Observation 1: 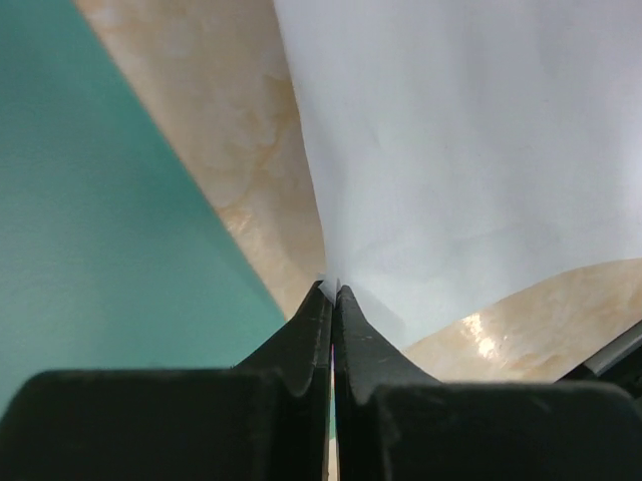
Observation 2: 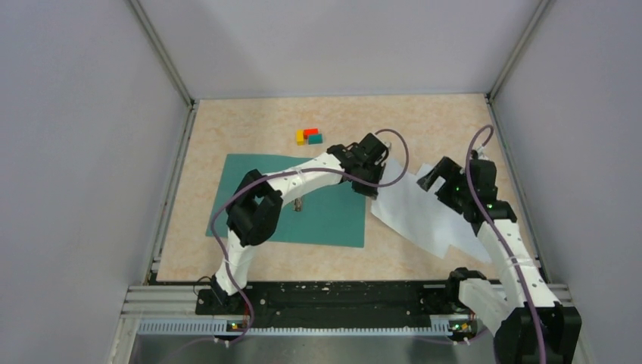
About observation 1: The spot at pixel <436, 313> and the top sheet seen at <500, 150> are 96 millimetres apart.
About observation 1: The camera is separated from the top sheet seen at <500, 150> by 214 millimetres.
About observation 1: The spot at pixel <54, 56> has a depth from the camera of 148 millimetres.
